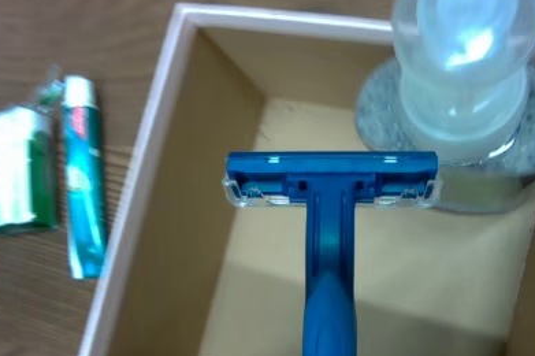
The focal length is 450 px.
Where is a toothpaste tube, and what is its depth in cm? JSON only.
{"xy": [81, 123], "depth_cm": 31.6}
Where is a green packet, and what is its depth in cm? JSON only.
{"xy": [11, 134], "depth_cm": 31.8}
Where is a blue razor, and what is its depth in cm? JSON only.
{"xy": [327, 182], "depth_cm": 9.9}
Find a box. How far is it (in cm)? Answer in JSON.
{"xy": [464, 278], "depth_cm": 25.5}
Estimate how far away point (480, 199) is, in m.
0.216
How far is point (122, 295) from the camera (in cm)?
20.7
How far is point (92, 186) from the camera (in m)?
0.314
